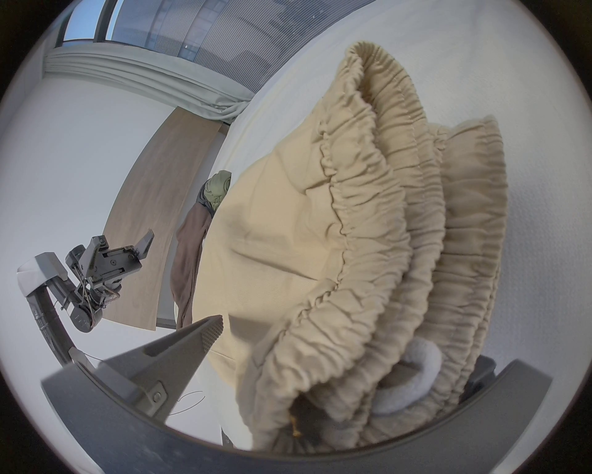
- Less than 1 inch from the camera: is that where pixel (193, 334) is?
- no
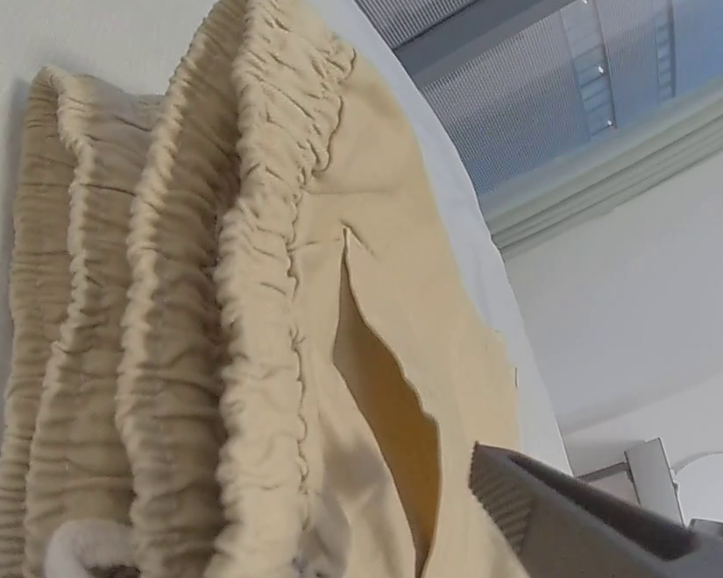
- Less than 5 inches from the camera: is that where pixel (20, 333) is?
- yes
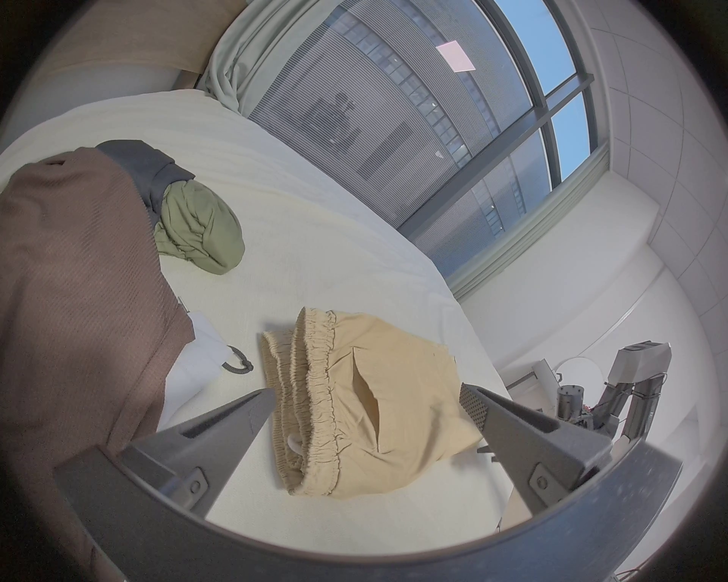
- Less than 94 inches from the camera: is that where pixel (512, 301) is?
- yes
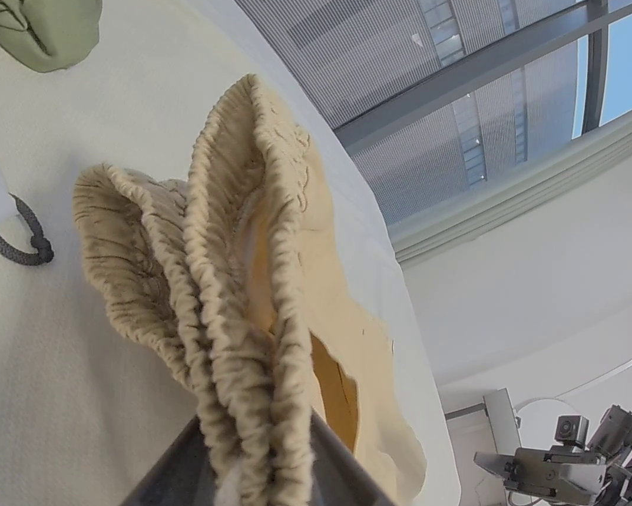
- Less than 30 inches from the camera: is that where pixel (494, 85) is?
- no
